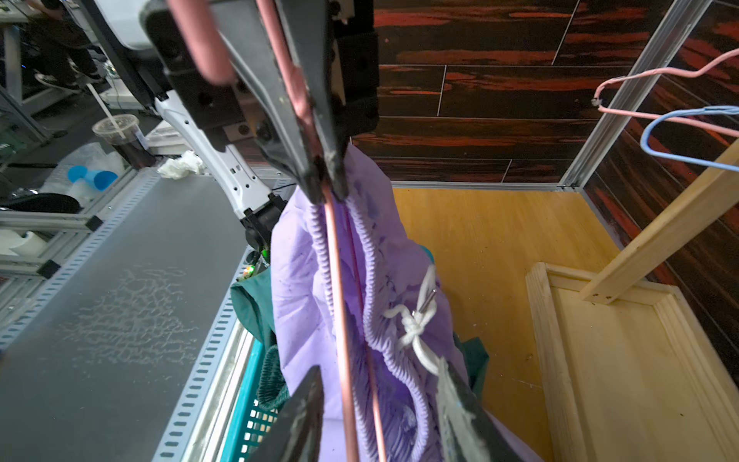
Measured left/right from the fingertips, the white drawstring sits 3 cm right.
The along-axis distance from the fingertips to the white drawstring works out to 4 cm.
